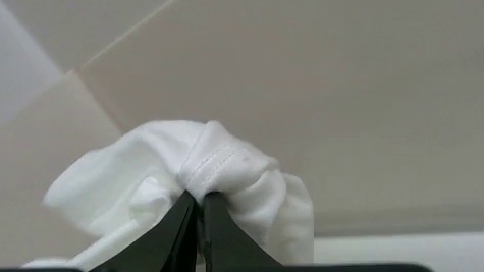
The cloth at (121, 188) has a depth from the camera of 0.176 meters.
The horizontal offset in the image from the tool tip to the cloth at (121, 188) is 0.036 meters to the left.
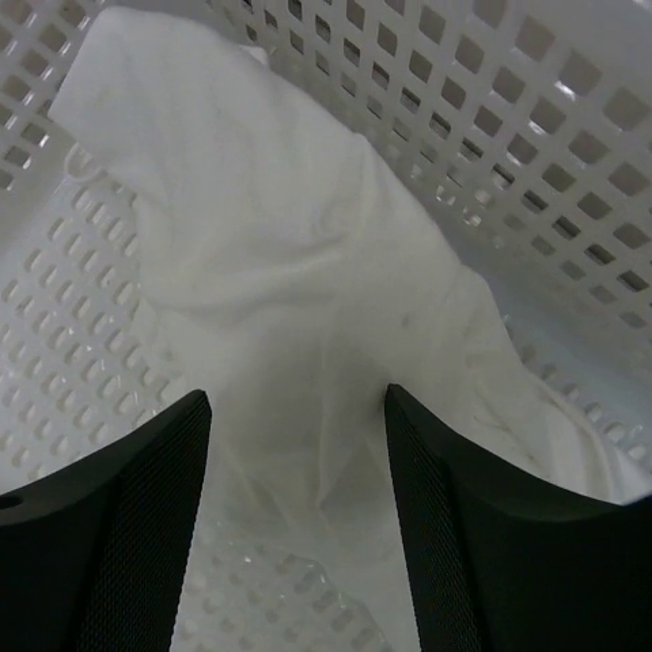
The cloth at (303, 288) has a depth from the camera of 0.155 meters.
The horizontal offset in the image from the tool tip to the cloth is 0.002 meters to the right.
